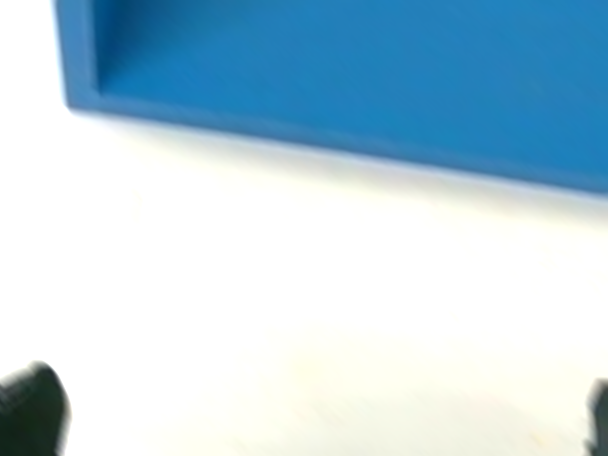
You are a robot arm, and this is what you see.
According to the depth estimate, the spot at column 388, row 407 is 33.0 cm from the camera.
